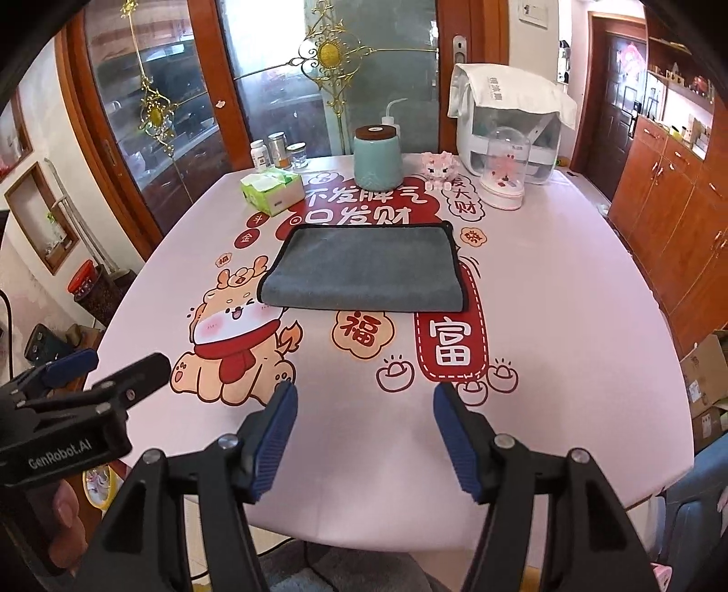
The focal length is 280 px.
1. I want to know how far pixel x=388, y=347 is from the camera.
around 34.6 cm
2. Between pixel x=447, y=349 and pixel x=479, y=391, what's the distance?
around 6.8 cm
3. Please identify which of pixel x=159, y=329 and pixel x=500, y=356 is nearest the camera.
pixel x=500, y=356
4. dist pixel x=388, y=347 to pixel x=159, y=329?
around 40.5 cm
